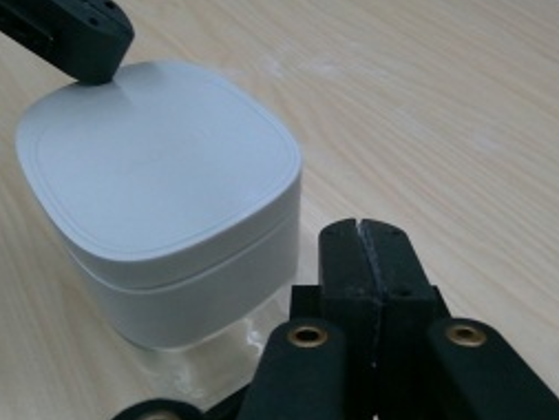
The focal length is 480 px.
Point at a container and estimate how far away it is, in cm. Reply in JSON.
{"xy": [160, 160], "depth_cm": 14.3}
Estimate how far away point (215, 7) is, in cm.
43.1
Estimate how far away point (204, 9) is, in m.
0.426
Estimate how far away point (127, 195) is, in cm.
13.4
